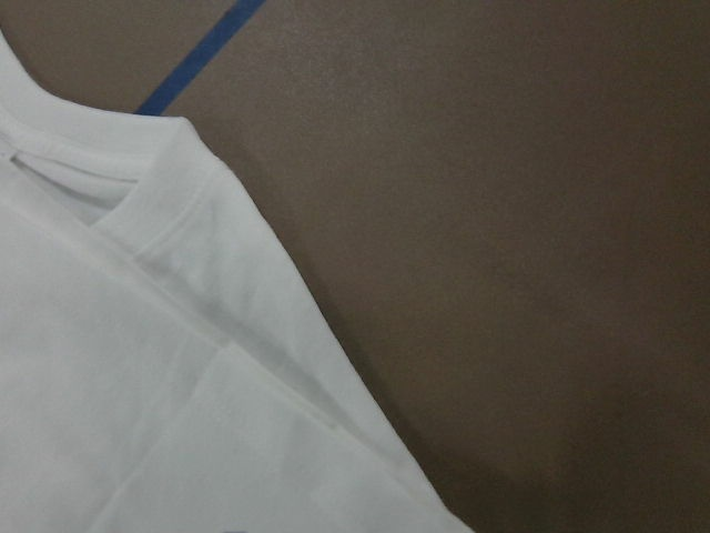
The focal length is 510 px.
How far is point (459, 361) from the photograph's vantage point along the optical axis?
0.164 metres

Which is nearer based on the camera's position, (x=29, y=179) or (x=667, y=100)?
(x=667, y=100)

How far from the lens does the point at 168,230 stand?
0.630 ft

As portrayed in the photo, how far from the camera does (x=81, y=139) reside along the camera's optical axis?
0.688 ft

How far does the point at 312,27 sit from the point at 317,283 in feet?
0.327

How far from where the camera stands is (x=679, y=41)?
0.166 m

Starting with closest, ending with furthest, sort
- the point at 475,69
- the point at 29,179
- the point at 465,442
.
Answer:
the point at 465,442, the point at 475,69, the point at 29,179

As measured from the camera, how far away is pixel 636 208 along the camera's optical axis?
0.160m

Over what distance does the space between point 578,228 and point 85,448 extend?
185mm

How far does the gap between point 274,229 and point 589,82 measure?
118 mm

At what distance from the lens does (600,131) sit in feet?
0.547

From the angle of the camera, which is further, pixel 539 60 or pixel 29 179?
pixel 29 179

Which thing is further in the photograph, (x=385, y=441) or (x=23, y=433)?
(x=23, y=433)

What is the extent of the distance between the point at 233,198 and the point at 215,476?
0.317 ft

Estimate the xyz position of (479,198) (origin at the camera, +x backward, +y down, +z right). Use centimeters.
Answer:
(-17.1, -2.2, 4.1)

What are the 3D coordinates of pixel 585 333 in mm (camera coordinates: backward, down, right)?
(-157, 21, 70)

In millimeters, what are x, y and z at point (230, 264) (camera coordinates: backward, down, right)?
(-184, 0, -45)

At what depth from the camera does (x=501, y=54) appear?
0.179 m

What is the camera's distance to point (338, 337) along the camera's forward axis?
0.174m

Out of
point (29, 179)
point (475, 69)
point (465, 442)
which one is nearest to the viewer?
point (465, 442)

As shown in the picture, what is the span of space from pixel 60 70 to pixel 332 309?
163 millimetres

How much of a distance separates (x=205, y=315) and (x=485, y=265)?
0.099 metres

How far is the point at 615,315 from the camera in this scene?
15.6cm
